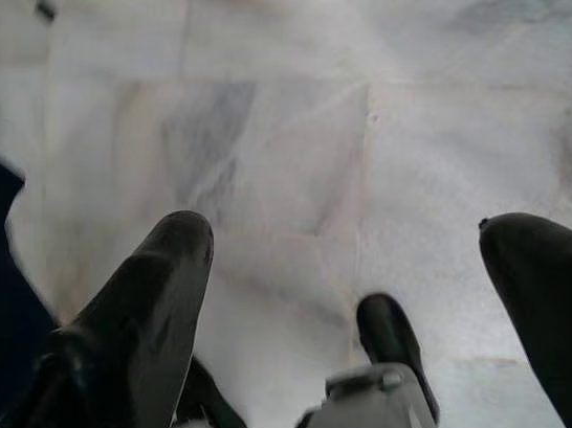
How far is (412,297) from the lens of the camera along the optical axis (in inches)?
22.96

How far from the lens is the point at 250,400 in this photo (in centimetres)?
63.2

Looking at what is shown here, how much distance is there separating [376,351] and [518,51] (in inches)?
17.45

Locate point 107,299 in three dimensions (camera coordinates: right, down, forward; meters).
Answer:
(-0.027, 0.013, 0.064)

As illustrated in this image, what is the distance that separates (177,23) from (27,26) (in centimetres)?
31.5

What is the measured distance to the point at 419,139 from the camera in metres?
0.589

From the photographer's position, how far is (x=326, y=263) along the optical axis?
613 millimetres

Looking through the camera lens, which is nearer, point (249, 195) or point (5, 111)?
point (249, 195)

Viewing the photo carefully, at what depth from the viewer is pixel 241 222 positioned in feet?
2.124

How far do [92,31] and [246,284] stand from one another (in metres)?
0.540

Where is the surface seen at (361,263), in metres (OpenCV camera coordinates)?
(0.107, 0.069, 0.601)

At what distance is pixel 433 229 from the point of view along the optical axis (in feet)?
1.914

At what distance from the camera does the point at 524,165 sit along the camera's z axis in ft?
1.837

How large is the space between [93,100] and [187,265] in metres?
0.772

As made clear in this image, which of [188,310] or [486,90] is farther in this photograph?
[486,90]

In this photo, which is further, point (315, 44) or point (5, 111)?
point (5, 111)

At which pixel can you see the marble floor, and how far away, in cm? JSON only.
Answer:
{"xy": [291, 87], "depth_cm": 63.6}

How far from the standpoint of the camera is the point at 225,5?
667 millimetres
